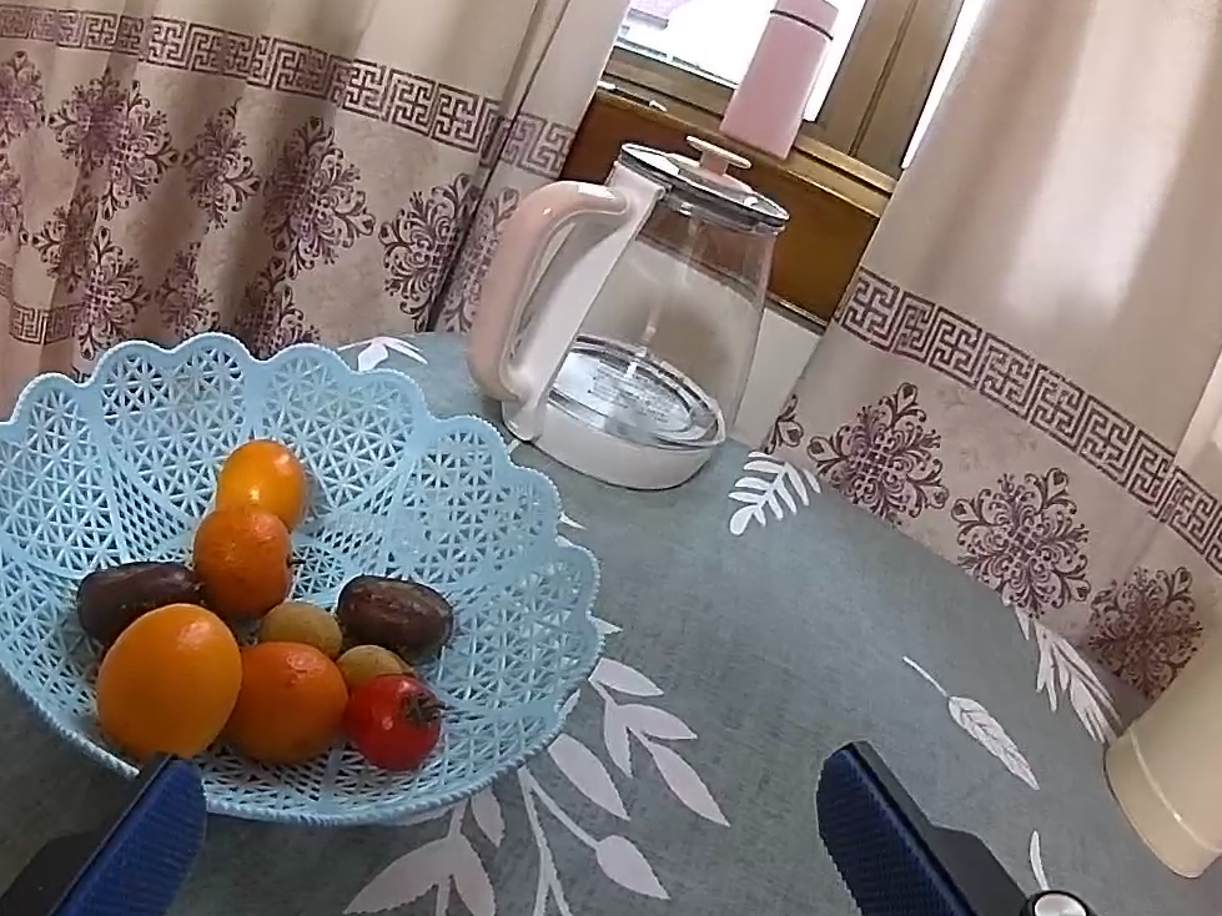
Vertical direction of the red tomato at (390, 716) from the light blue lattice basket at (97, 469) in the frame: down
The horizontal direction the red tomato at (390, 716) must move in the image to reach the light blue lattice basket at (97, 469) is left.
